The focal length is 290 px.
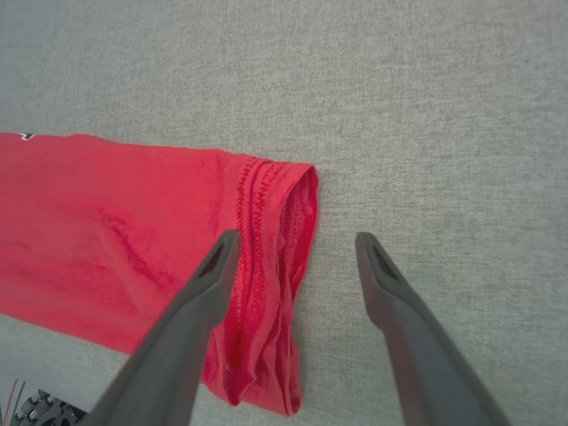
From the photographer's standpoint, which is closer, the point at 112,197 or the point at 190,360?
the point at 190,360

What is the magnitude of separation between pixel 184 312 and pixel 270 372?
0.086 metres

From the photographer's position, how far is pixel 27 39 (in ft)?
0.861

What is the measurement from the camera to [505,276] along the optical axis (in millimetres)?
118

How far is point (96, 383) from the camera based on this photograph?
20.6 cm

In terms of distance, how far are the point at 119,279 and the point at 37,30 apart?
10.14 inches

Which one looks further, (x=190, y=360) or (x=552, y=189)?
(x=552, y=189)

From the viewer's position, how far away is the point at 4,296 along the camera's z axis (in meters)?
0.226

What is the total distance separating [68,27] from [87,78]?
67 millimetres

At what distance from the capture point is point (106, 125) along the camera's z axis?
0.670 feet

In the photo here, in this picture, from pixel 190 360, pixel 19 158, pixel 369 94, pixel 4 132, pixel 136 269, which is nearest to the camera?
pixel 190 360

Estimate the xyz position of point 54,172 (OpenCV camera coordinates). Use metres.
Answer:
(-0.157, -0.028, 0.195)

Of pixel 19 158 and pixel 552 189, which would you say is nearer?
pixel 552 189

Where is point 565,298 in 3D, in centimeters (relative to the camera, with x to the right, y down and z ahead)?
(11.1, 3.4, 11.0)

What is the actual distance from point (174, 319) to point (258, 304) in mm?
70

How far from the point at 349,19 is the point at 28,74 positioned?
0.283 m

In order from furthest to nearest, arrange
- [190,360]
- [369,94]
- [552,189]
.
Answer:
1. [369,94]
2. [552,189]
3. [190,360]

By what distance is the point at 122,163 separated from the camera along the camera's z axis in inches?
6.85

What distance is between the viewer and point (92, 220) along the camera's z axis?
0.183 metres

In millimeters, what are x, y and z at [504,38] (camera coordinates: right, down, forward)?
(99, -78, 125)

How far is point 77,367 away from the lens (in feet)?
0.697

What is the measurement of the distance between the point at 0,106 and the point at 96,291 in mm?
223

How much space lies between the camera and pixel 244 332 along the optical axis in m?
0.139
